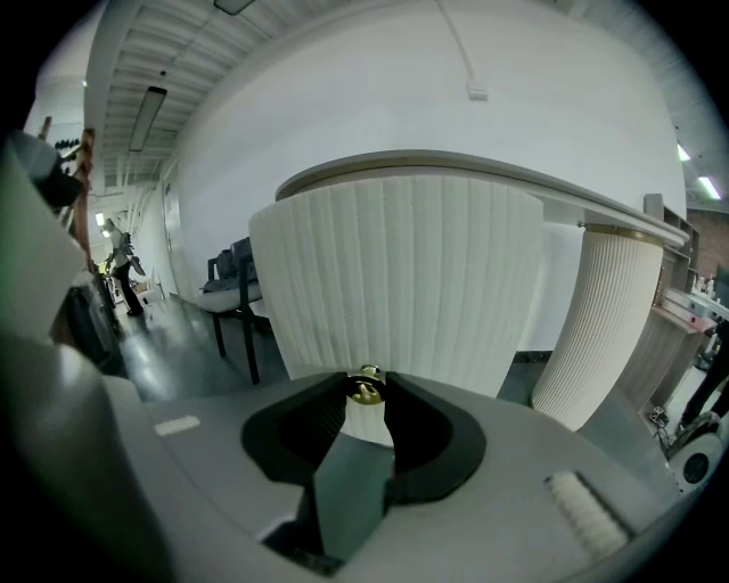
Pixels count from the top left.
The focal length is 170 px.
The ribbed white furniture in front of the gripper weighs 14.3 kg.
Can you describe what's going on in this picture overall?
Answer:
A gripper with dark fingers is positioned at a piece of pale, ribbed furniture that stands against a white wall. A chair with dark fabric on it is to the left, and a person can be seen further back in the room. Shelves and other equipment are visible on the right.
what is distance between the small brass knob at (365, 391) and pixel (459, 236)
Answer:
106 millimeters
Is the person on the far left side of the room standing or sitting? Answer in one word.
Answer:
Standing
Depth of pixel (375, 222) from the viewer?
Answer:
88 millimeters
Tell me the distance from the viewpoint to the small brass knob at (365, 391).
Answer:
97 millimeters
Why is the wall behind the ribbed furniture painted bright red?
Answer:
The wall behind the ribbed furniture is white, not red.
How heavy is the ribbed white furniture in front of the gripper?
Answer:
The ribbed white furniture weighs 14.3 kg.
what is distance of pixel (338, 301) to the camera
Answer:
103 millimeters
